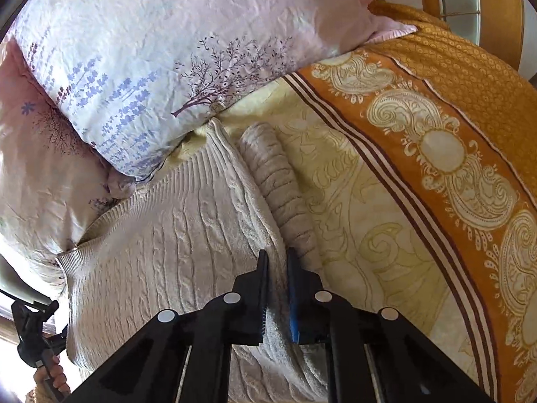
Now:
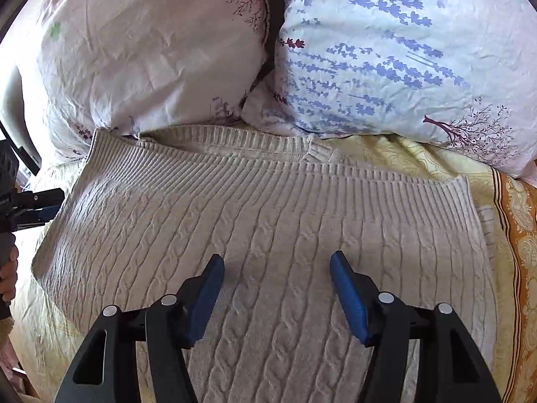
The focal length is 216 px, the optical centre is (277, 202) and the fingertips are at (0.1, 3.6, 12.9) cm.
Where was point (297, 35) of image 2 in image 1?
[89, 140]
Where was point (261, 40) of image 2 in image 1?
[84, 153]
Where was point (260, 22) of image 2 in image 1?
[77, 144]
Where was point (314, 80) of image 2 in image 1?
[114, 154]
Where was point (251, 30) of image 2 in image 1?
[75, 155]
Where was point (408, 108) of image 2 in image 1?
[157, 121]
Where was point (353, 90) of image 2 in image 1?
[128, 143]
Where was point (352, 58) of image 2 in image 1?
[111, 129]
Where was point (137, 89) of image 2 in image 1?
[56, 224]
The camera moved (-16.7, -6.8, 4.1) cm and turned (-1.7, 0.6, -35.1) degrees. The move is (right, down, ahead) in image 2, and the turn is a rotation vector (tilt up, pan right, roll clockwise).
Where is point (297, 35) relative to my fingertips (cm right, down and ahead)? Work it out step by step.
In image 1: (89, 140)
Lens distortion: too large to triangulate
Estimated depth ≈ 13.9 cm
Right of the camera ≈ 1.7 cm
Down from the camera ≈ -13.9 cm
Offset = (right, down, depth) − fingertips = (1.7, -13.9, 13.9) − (0.1, 3.6, 12.9) = (1.6, -17.5, 1.0) cm
Would the fingertips close on that exact spot? no
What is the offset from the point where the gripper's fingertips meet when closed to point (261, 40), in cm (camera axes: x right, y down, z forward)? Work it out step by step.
In image 1: (84, 153)
Lens distortion: too large to triangulate
Estimated depth ≈ 15.9 cm
Right of the camera ≈ -1.5 cm
Down from the camera ≈ -15.1 cm
Offset = (right, down, depth) − fingertips = (-1.5, -15.1, 15.9) − (0.1, 3.6, 12.9) = (-1.6, -18.7, 3.0) cm
Would the fingertips close on that exact spot? no
